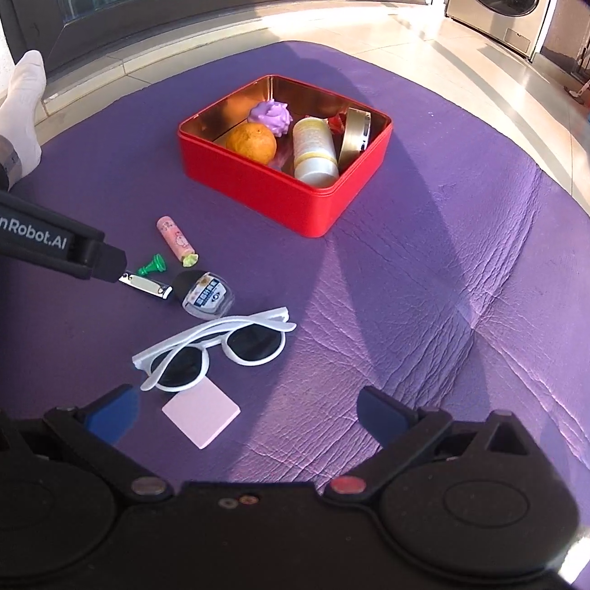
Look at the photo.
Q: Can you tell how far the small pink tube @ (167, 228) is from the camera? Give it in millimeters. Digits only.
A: 308
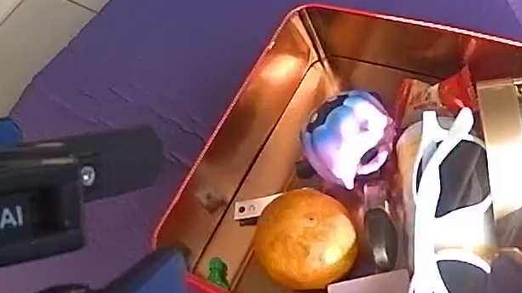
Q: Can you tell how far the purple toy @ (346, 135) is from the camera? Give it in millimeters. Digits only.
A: 343
